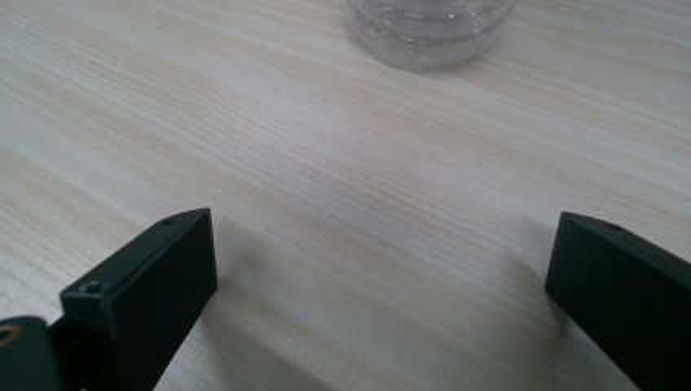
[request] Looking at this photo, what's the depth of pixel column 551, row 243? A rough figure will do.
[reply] 0.10 metres
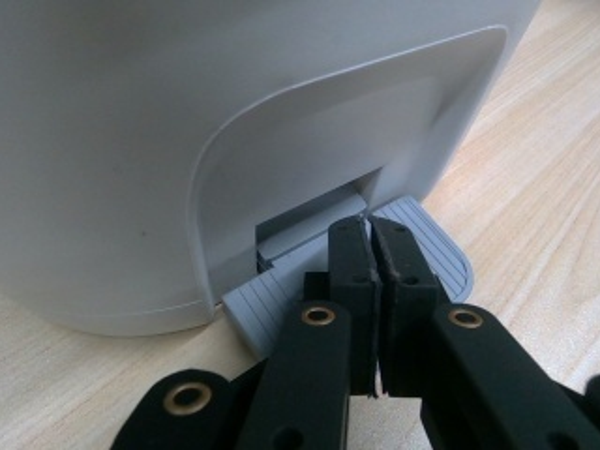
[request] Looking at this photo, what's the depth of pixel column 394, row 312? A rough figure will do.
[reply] 0.07 metres
